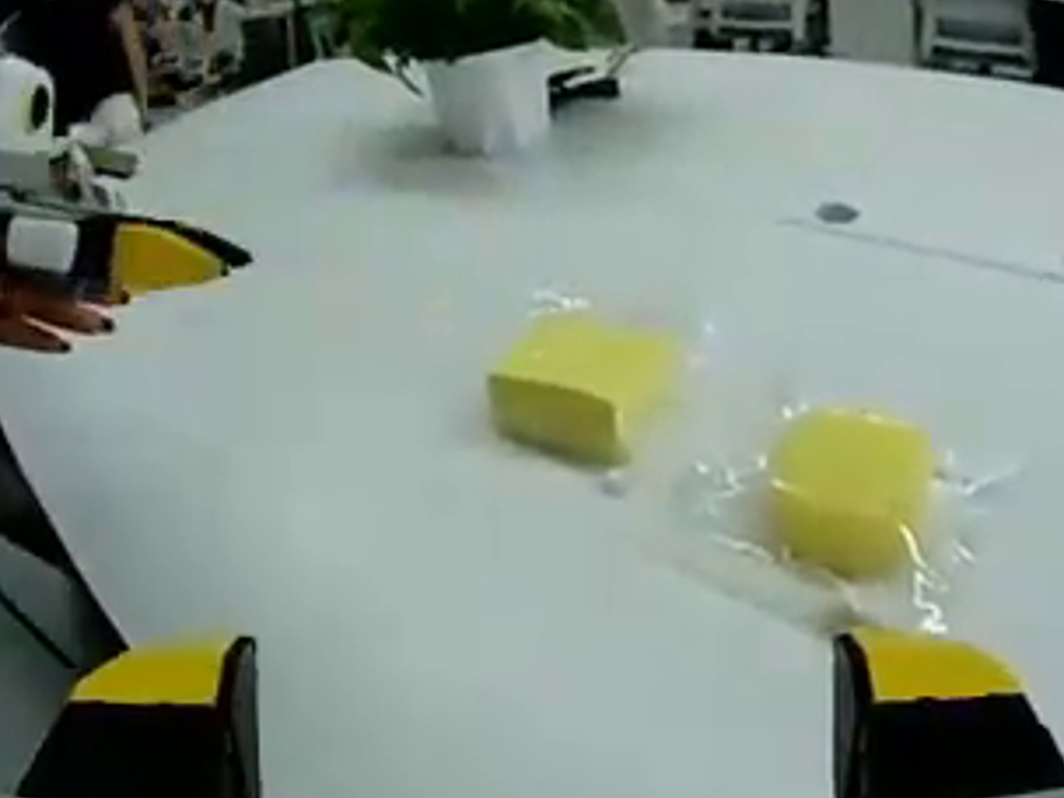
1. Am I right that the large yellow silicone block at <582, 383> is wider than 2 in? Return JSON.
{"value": true}
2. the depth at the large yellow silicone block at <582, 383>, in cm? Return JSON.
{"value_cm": 39.9}
